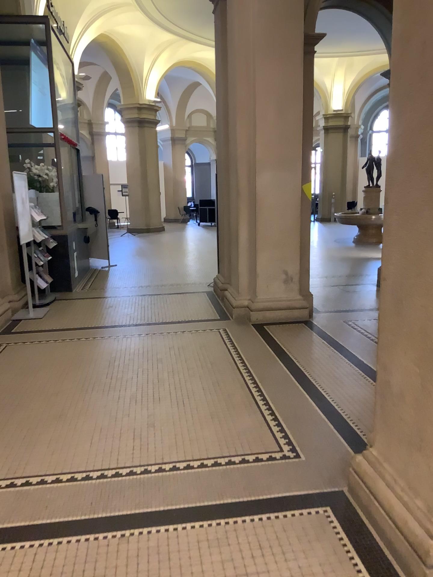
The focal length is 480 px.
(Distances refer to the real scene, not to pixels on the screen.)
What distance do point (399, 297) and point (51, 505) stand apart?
1.95 m

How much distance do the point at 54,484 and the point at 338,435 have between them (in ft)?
5.59

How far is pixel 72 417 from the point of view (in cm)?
334

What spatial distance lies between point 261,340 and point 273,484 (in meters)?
2.44

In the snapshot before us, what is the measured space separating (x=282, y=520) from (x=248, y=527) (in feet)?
0.55

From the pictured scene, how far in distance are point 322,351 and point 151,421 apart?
197 centimetres

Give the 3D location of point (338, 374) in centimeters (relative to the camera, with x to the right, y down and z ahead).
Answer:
(102, 77, 400)

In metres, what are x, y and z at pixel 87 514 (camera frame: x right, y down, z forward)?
(-0.62, 1.13, 2.34)

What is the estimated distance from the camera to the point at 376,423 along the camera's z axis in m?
2.19

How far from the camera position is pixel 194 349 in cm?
467

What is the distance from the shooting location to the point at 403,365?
2.03 m

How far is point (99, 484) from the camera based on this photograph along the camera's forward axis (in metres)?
2.56

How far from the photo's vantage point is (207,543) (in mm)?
2125

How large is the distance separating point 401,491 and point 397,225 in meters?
1.12

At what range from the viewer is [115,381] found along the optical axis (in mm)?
3961

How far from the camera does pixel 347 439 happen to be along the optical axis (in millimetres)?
2969

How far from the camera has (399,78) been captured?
6.29ft

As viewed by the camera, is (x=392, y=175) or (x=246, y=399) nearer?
(x=392, y=175)

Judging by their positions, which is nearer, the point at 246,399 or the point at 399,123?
the point at 399,123

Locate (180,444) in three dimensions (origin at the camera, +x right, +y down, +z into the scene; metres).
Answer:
(-0.22, 1.00, 2.96)
